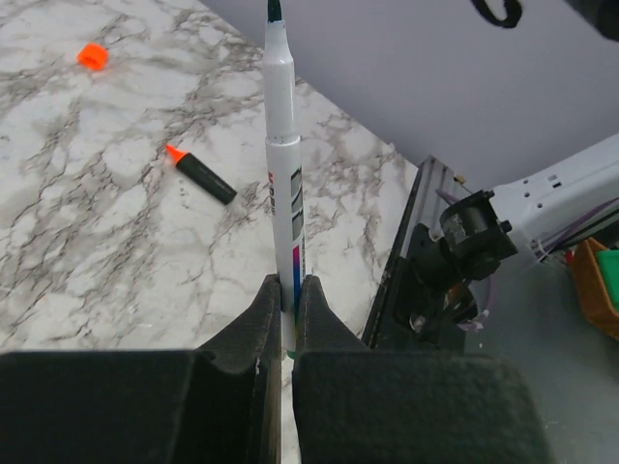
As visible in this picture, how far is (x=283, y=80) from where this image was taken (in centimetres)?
9.4

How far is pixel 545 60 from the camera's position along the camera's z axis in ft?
1.968

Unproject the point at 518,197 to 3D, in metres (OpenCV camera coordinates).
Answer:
(0.228, -0.043, 0.417)

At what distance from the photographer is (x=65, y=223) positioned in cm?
34.6

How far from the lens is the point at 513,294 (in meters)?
0.636

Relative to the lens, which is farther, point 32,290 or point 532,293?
point 532,293

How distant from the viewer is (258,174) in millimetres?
507

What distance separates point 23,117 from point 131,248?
18.2cm

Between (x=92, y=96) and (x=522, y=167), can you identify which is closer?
(x=92, y=96)

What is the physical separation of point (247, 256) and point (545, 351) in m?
0.495

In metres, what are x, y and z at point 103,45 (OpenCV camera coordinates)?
(-0.278, -0.254, 0.499)

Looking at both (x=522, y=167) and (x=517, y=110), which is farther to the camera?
(x=522, y=167)

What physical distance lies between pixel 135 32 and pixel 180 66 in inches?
3.14

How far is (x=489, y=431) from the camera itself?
0.096 feet

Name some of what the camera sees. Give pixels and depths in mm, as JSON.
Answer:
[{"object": "white-grey pen", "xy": [282, 193], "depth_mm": 112}, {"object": "orange cap", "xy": [93, 55], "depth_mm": 461}]

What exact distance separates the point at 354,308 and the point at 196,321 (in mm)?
189

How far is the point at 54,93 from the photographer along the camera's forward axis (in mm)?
419

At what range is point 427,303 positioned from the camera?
1.680ft
